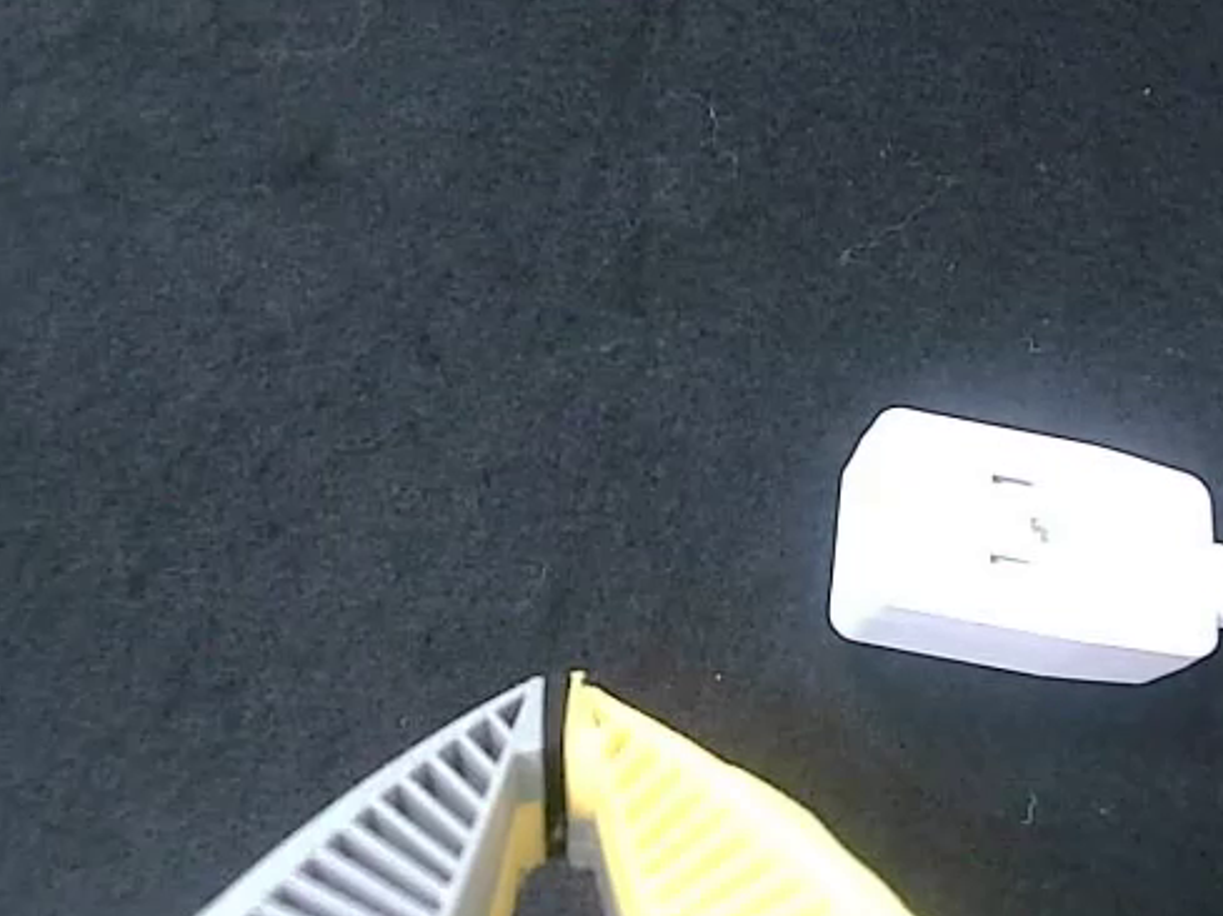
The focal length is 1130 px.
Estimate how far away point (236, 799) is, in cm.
16.2
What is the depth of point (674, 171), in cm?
20.0
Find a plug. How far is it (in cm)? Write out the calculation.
Pixel: (994, 546)
Edges: (1026, 671), (1069, 442)
Apparent span = sqrt((1069 - 1026)^2 + (671 - 442)^2) = 233 px
Real span ≈ 3.2 cm
Distance from the camera = focal length * real span / apparent span = 1130 * 3.2 / 233 = 15.5 cm
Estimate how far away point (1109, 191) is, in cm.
19.5
